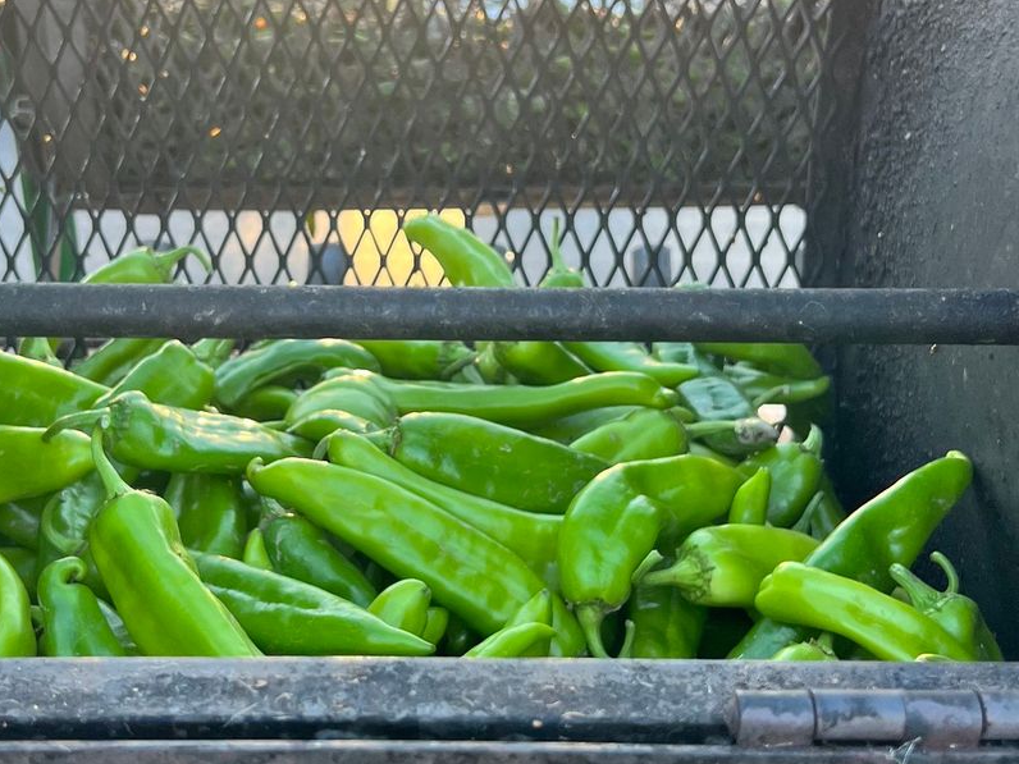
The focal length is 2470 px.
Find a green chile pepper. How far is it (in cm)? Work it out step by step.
Pixel: (405, 536)
Edges: (251, 467), (528, 600)
Size in pixels = sqrt((528 - 251)^2 + (600 - 467)^2) = 307 px
Actual size ≈ 15.5 cm
Depth = focal length * actual size / size in pixels = 2470 * 15.5 / 307 = 124.7 cm
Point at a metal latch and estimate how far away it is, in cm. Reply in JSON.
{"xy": [942, 719], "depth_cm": 84.4}
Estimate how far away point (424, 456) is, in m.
1.337
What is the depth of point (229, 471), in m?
1.319
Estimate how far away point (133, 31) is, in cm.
165.8
